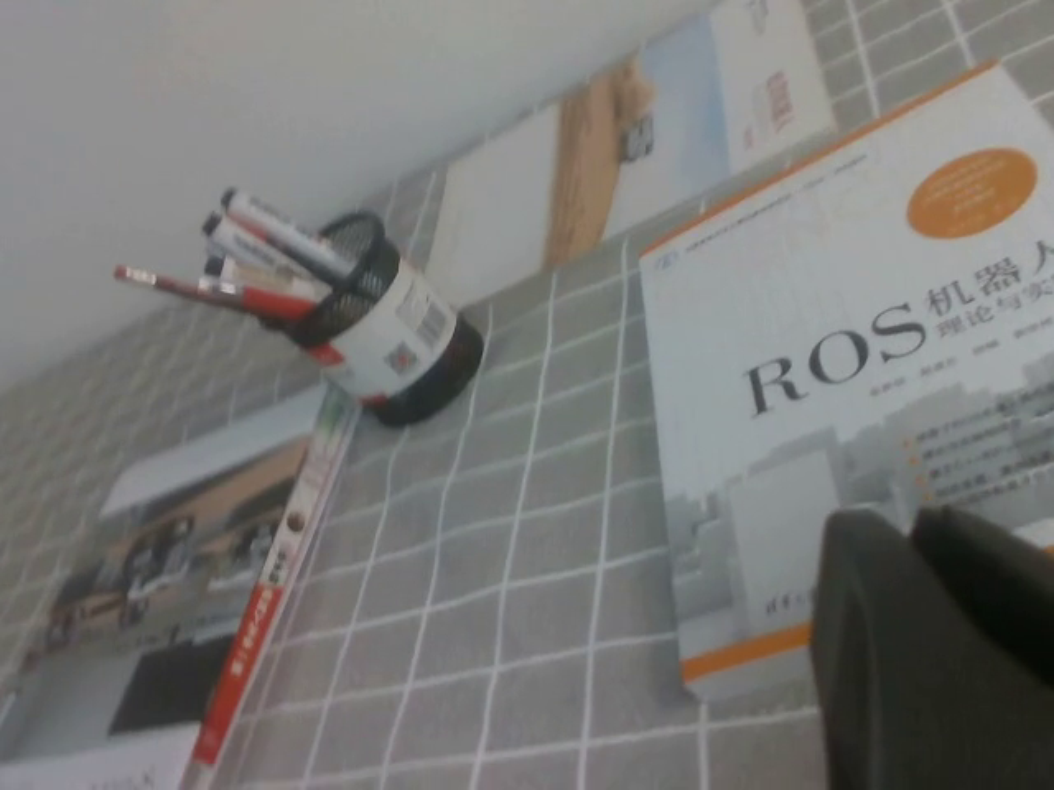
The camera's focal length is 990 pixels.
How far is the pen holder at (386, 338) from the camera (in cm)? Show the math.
Actual span: about 7.6 cm
Edges: (330, 377), (422, 276)
Span in the image = sqrt((422 - 330)^2 + (377 - 276)^2) = 137 px
Depth = focal length * actual span / span in the image = 990 * 7.6 / 137 = 54.9 cm
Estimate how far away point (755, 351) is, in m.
0.416
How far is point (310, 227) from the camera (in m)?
0.904
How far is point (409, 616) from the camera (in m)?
0.464
